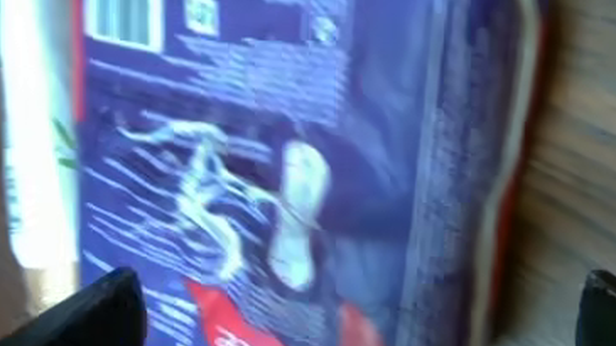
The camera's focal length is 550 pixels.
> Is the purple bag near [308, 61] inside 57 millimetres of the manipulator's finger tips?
Yes
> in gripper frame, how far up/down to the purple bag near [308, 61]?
34 millimetres up
